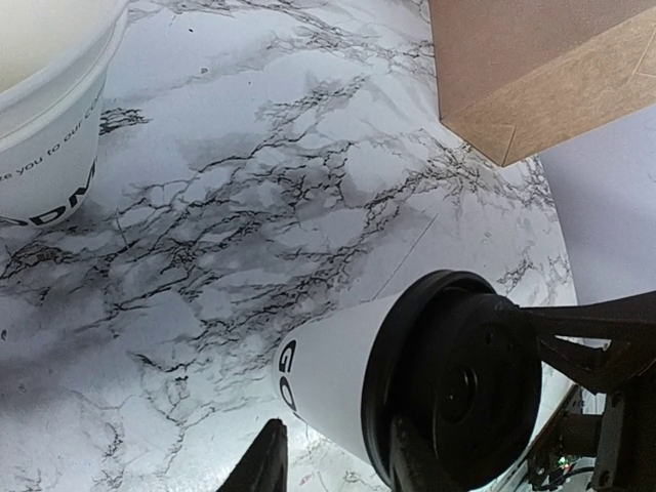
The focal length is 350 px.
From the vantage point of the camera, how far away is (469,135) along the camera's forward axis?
13.51 inches

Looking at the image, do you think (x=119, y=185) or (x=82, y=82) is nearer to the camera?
(x=82, y=82)

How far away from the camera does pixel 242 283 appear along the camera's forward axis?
192mm

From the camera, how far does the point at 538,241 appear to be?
416 mm

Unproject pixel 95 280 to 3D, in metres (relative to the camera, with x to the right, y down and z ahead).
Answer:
(-0.121, 0.014, 0.147)

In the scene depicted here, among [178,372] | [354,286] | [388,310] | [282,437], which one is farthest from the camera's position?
[354,286]

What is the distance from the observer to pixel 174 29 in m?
0.194

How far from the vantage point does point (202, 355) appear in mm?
171

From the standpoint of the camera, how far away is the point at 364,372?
4.01 inches

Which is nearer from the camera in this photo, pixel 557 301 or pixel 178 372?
pixel 178 372

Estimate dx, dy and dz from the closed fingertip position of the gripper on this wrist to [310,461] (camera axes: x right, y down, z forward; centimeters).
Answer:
(-1.6, 7.7, 9.6)

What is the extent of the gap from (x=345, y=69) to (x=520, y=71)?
159 millimetres

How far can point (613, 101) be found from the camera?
0.785 ft

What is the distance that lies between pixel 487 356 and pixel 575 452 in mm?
430

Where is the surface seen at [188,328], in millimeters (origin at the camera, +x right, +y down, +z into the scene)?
(-77, 40, 170)

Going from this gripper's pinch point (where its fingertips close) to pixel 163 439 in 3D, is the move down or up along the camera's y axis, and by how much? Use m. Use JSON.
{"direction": "down", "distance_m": 0.044}

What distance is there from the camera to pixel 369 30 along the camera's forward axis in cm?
31.0

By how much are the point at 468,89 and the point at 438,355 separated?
0.308 m

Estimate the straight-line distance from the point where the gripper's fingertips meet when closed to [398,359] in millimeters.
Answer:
29

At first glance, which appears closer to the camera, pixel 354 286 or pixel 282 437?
pixel 282 437

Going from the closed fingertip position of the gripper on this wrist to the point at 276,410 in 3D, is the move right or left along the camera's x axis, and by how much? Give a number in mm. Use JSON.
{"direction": "left", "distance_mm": 35}

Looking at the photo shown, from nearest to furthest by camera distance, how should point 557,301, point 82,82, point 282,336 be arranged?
point 82,82 < point 282,336 < point 557,301

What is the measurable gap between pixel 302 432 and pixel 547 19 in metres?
0.388

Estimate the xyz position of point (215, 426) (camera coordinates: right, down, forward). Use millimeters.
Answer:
(-65, 95, 165)

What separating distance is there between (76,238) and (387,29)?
359mm

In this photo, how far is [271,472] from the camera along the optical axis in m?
0.070

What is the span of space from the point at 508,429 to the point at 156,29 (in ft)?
0.996
